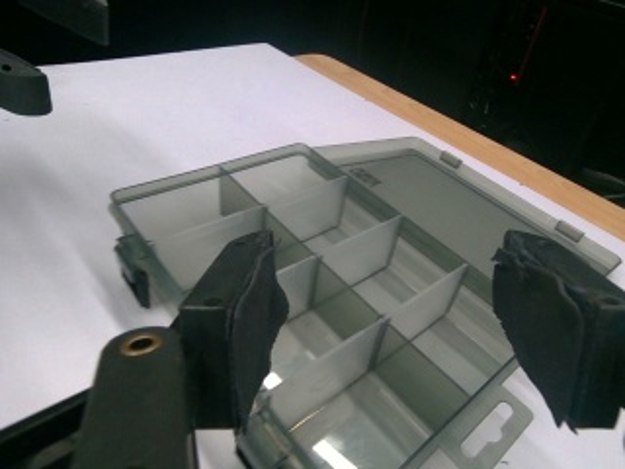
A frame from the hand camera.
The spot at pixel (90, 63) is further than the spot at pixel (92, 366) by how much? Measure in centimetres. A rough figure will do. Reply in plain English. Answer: by 26 cm
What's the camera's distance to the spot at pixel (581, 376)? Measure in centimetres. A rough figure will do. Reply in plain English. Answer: Depth: 7 cm.
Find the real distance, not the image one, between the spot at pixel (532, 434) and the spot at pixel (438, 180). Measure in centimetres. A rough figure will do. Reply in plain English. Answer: Roughly 22 cm.
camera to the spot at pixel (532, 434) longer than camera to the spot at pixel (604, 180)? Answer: No
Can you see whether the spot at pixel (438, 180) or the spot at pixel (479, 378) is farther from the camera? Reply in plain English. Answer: The spot at pixel (438, 180) is deeper.
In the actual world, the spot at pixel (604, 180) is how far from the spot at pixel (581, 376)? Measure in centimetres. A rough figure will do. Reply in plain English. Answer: I get 201 cm.
